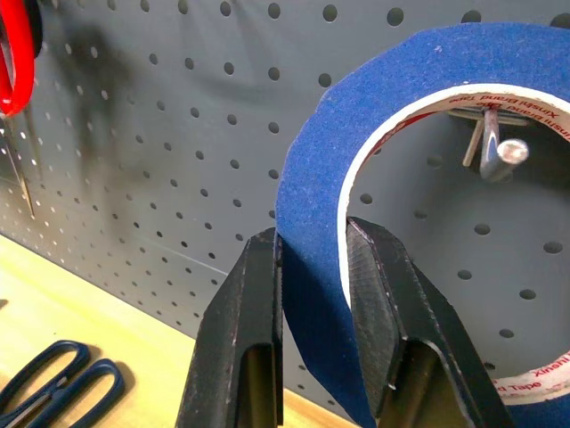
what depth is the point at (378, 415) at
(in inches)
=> 2.6 in or so.
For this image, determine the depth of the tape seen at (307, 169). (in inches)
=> I'd estimate 3.9 in.
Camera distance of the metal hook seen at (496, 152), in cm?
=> I'd estimate 10.1 cm.
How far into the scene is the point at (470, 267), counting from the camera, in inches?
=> Around 6.0 in.
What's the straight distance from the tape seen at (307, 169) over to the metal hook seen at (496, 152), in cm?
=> It comes to 5.6 cm.
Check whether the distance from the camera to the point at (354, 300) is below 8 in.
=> Yes.
